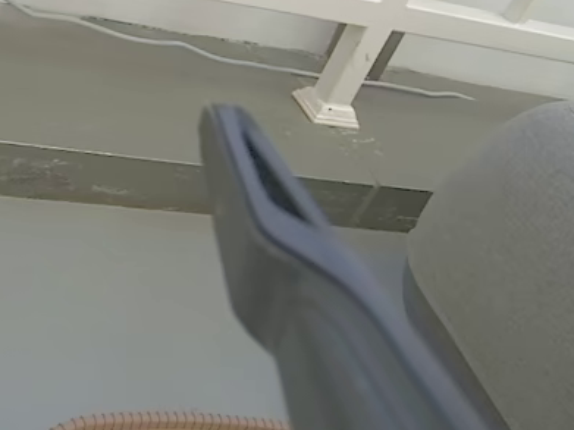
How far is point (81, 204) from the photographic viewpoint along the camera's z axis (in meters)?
0.78

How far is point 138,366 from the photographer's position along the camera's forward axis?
0.67 metres

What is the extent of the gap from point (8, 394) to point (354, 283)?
56.6 cm

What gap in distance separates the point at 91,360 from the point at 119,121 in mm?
290

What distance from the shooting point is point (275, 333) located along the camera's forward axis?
88 millimetres

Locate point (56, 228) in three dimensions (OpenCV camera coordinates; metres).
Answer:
(-0.232, 0.020, 0.740)

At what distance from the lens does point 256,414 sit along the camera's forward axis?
693 mm

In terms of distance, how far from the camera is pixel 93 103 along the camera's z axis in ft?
2.67

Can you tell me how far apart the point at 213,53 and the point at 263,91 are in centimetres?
9.7

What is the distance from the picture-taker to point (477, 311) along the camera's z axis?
702mm

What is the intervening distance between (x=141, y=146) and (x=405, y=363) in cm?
74.0

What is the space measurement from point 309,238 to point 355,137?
3.060 feet

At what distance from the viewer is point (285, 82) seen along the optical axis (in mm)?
1056

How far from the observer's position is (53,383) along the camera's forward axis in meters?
0.61

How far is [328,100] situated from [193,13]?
8.95 inches

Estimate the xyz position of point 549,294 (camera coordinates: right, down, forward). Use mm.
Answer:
(187, 55, 647)

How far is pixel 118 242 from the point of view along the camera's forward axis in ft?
2.52

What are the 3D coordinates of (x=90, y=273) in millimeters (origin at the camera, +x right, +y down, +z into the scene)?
(-189, 63, 718)
